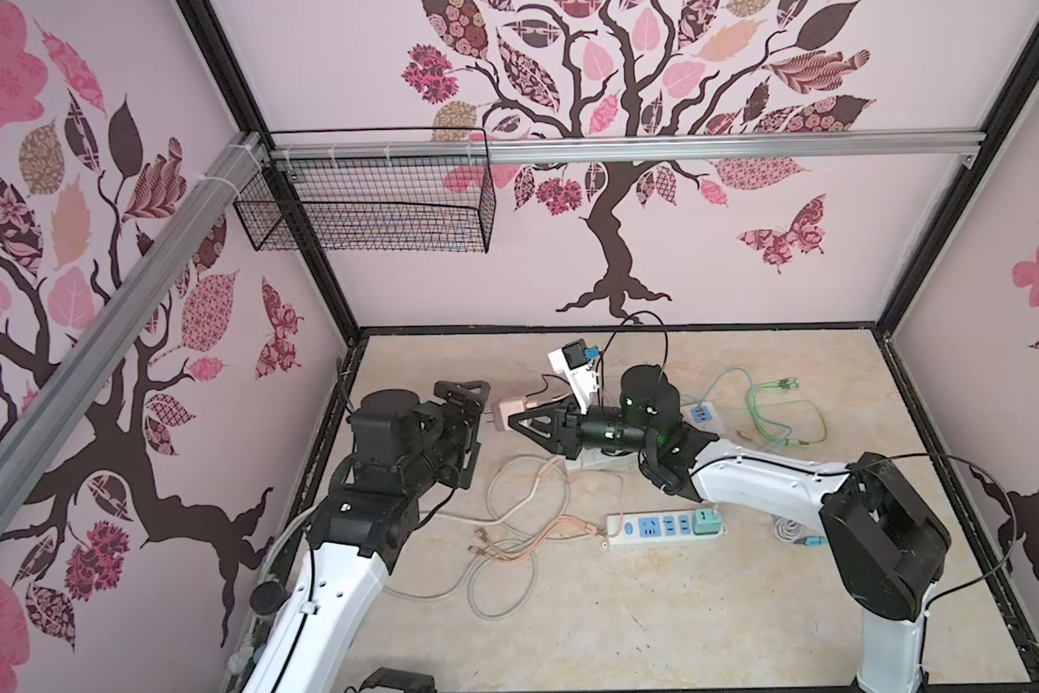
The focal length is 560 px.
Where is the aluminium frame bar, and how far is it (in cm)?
(226, 177), 81.1 cm
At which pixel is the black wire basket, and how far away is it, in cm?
(422, 190), 96.8 cm
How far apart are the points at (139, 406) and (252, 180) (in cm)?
38.0
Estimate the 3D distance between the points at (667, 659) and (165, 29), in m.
1.102
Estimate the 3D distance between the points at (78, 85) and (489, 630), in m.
0.836
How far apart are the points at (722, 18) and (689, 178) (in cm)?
26.3
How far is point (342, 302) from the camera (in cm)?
118.6
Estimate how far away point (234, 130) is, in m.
0.883
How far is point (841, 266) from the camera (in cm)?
118.6
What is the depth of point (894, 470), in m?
0.527
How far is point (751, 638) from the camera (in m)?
0.833
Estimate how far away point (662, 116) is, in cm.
93.3
